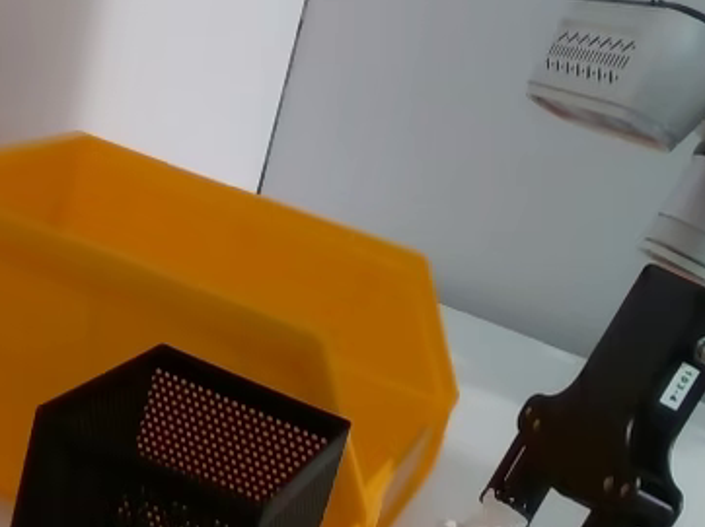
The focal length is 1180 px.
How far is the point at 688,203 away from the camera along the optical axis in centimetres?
44.8

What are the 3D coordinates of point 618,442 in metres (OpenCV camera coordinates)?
(0.098, 0.066, 0.435)

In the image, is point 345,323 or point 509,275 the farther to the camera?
point 509,275

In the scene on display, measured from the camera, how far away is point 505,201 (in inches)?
34.66

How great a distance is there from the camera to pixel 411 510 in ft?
1.863

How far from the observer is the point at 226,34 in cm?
78.6

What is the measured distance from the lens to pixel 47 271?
448 millimetres

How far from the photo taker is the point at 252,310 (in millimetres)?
421

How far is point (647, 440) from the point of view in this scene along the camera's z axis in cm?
43.4

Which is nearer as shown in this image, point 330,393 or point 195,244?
point 330,393

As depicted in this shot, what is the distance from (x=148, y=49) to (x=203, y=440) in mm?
358

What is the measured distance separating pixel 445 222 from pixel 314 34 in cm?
17.1

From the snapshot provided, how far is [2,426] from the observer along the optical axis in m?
0.480

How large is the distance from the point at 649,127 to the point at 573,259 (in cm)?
45.6

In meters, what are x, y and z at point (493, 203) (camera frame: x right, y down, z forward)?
(0.106, -0.045, 0.883)

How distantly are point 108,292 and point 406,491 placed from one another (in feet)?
0.507

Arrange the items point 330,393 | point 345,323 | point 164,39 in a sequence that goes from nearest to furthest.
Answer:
point 330,393 < point 345,323 < point 164,39

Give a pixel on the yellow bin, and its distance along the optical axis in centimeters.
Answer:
(162, 319), 43.7 centimeters
